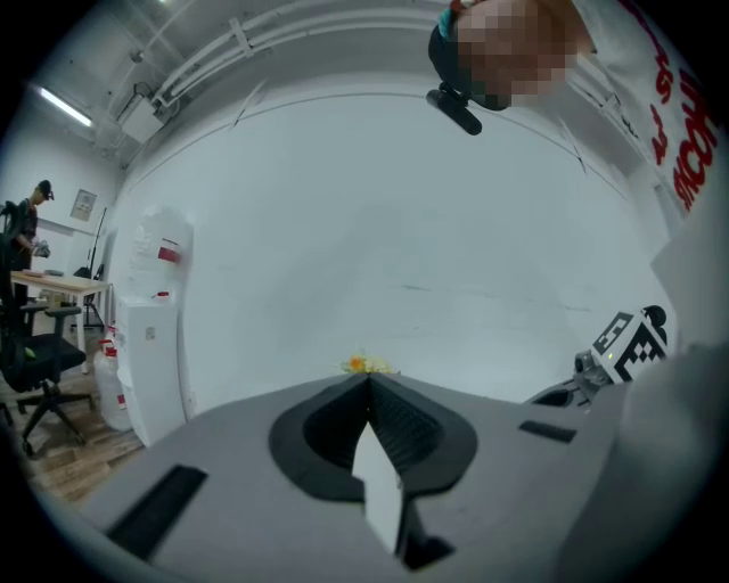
Prompt: Could you work out the distance between the surface at (329, 219) and the surface at (375, 296)? In m, please.
Response: 0.319m

Prompt: Tell me the distance between the camera and the surface at (482, 383). In m, please.
Response: 0.483m

Prompt: I need to know: is the surface at (324, 227) over 1.1m from the camera? (yes/no)
Response: no

Prompt: Where along the depth axis is the surface at (329, 219), counting from the camera? In m, please.
Response: 0.579m

Prompt: Distance from camera to the surface at (284, 236) minus distance to the surface at (420, 370): what is it? In m, please.
Response: 0.083m

Prompt: How far does the surface at (342, 191) lie from the point of view of this shot? In m, please.
Response: 0.585m

Prompt: How far does the surface at (375, 296) lie from the point of view of this shot? In m, please.
Response: 0.542m

